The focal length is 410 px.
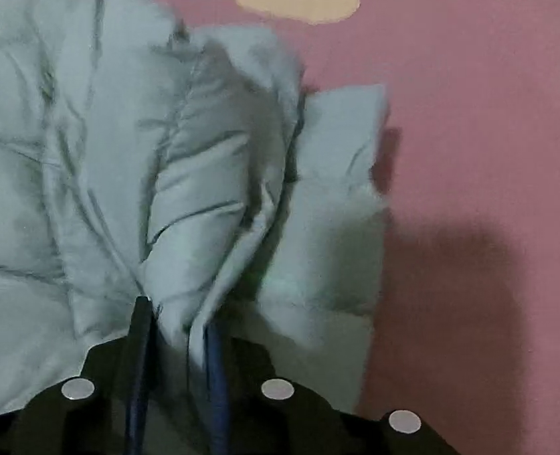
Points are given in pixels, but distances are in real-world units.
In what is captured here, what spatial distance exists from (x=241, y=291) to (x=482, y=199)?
0.138 meters

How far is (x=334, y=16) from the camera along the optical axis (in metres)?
0.277

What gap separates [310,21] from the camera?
27.1 centimetres

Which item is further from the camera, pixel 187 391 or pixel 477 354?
pixel 477 354

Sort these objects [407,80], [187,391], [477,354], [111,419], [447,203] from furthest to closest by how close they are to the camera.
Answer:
1. [407,80]
2. [447,203]
3. [477,354]
4. [187,391]
5. [111,419]

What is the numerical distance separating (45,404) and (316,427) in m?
0.053

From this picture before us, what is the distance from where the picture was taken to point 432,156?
0.206 meters

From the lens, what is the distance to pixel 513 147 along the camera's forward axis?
215mm

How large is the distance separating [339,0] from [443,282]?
9.30 inches

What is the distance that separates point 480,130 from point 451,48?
3.33 inches

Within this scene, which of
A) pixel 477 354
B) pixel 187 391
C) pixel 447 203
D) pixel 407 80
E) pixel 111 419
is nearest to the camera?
pixel 111 419

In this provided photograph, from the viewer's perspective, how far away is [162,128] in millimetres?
121

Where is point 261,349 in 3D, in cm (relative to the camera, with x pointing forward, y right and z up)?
(9.8, -0.4, -3.0)

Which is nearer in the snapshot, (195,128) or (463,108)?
(195,128)

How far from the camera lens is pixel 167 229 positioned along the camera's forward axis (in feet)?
0.379

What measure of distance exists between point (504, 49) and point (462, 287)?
217 millimetres

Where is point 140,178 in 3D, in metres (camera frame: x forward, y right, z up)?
(0.118, -0.041, 0.015)

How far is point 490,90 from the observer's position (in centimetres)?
24.2

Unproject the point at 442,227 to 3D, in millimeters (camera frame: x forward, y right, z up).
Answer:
(184, 77, 0)

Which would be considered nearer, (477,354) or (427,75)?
(477,354)

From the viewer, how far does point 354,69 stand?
24.3 cm

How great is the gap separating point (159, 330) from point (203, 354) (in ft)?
0.048

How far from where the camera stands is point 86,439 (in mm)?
64
